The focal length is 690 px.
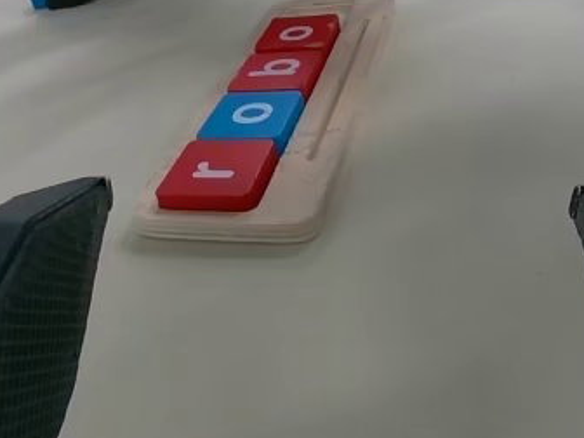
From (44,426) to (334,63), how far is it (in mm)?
205

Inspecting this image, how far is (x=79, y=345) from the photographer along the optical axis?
9.1cm

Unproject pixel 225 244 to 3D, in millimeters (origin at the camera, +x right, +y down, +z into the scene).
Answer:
(-19, 7, 199)

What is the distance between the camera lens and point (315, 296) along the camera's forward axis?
6.87 inches

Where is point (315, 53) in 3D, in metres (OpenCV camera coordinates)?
(0.009, -0.065, 0.261)

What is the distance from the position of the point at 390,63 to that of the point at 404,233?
4.05 inches

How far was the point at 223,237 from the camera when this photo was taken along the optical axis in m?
0.198

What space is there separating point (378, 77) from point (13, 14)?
9.85 inches

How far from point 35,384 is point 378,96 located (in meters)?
0.196

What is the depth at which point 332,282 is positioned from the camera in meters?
0.177

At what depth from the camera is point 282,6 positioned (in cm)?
31.6

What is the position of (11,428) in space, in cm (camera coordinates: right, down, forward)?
(-2.8, 2.1, 6.9)

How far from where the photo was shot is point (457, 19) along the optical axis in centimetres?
28.2

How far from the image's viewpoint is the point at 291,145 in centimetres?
21.8

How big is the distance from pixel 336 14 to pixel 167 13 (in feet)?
0.335

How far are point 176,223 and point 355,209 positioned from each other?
2.07 inches

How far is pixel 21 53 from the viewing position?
349 mm

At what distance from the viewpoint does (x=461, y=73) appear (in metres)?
0.249
